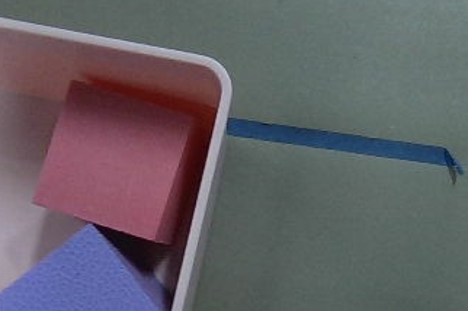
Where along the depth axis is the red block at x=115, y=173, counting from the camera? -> approx. 315mm
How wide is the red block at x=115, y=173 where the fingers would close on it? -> approx. 67mm
